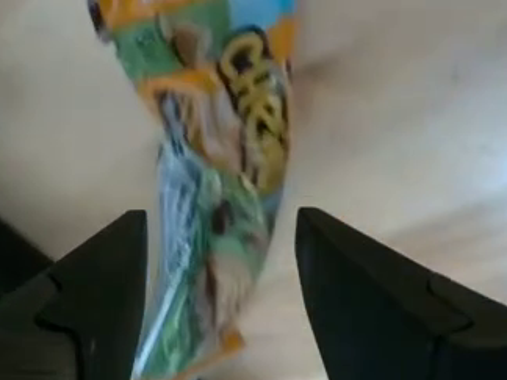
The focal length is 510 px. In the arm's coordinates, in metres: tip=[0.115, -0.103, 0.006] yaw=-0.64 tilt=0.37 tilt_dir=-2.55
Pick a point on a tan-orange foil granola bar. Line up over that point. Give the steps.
Tan-orange foil granola bar: at (215, 125)
Going straight down, the gripper lands at: (230, 182)
Error right in the picture ≈ -0.005 m
Error up in the picture ≈ 0.015 m
Picture right, in the arm's axes = (cos(yaw), sin(yaw)) = (cos(-0.64), sin(-0.64)) = (0.802, -0.597)
Picture up, in the arm's axes = (-sin(yaw), cos(yaw)) = (0.597, 0.802)
Move = error right × picture right + error up × picture up = -0.005 × (0.802, -0.597) + 0.015 × (0.597, 0.802) = (0.005, 0.015) m
Goal = tip + move = (0.115, -0.103) + (0.005, 0.015) = (0.120, -0.088) m
Length of the move = √(0.005² + 0.015²) = 0.016 m
Already lined up (within 0.02 m)? 0.016 < 0.02, so yes
